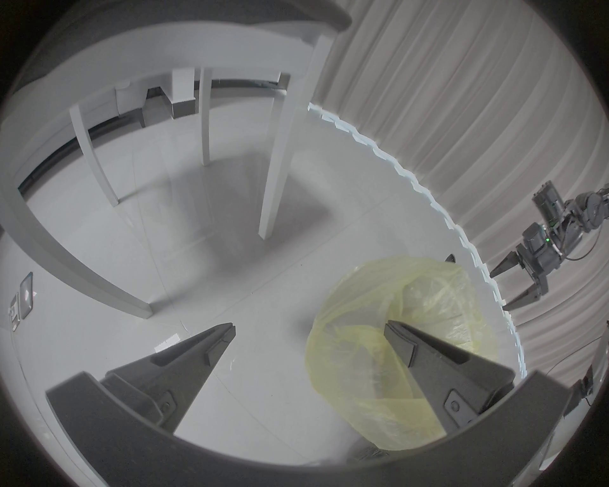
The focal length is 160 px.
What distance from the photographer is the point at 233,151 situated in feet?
1.887

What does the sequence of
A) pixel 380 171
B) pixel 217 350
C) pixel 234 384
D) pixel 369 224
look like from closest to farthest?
pixel 217 350
pixel 234 384
pixel 369 224
pixel 380 171

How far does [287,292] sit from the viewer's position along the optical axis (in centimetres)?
36.9

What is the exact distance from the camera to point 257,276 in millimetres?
365

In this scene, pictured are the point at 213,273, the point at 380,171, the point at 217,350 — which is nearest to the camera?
the point at 217,350

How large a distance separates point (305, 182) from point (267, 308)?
18.40 inches

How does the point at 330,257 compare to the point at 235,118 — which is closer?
the point at 330,257

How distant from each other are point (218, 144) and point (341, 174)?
1.847 ft

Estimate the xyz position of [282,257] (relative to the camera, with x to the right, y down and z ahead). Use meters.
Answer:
(-0.056, 0.031, 0.411)

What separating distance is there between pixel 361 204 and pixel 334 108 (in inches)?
46.97

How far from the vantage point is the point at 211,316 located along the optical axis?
29.1 cm

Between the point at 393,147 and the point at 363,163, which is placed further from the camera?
the point at 393,147

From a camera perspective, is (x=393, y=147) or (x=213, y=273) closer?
(x=213, y=273)

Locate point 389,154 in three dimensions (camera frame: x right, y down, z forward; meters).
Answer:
(0.673, -0.719, 1.121)

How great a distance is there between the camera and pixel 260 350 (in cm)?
28.7

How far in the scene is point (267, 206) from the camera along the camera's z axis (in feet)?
1.066

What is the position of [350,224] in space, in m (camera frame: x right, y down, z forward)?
(0.156, -0.071, 0.557)

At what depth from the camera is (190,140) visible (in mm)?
541

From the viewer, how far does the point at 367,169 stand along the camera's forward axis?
0.872m

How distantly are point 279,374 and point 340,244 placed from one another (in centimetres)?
37.8

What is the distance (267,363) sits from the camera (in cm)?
27.8

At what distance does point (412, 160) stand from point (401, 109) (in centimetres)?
38.9

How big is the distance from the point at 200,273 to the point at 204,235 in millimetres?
100
